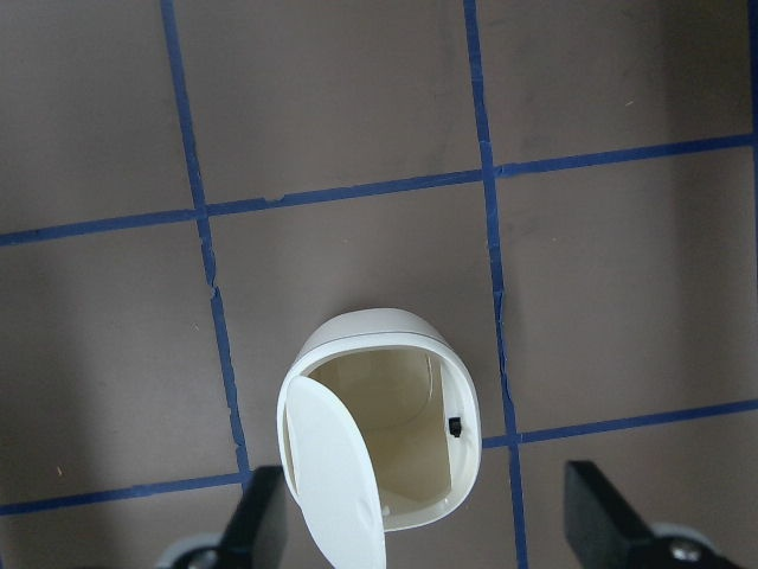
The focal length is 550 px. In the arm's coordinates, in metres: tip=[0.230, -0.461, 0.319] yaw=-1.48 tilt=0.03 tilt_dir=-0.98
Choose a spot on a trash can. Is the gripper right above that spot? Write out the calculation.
Trash can: pixel (380, 432)
Spot straight below the gripper: (392, 349)
Error right in the picture ≈ -0.008 m
Error up in the picture ≈ -0.096 m
Picture right, in the arm's axes = (cos(yaw), sin(yaw)) = (cos(-1.48), sin(-1.48)) = (0.091, -0.996)
Picture up, in the arm's axes = (-sin(yaw), cos(yaw)) = (0.996, 0.091)
Move = error right * picture right + error up * picture up = -0.008 * (0.091, -0.996) + (-0.096) * (0.996, 0.091) = (-0.096, -0.001) m
New position = tip + move = (0.230, -0.461) + (-0.096, -0.001) = (0.134, -0.462) m
Length of the move = sqrt((-0.096)^2 + (-0.001)^2) = 0.096 m
Lined up (within 0.02 m)? 0.096 >= 0.02, so no
